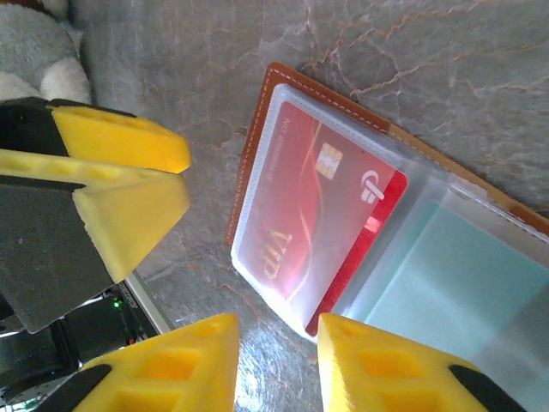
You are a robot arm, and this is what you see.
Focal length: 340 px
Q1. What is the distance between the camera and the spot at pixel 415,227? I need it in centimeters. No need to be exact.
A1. 10

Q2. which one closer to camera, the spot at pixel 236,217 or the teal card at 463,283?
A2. teal card at 463,283

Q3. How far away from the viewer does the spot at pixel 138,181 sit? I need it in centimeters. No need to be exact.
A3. 11

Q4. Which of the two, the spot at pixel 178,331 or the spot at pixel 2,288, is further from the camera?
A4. spot at pixel 2,288

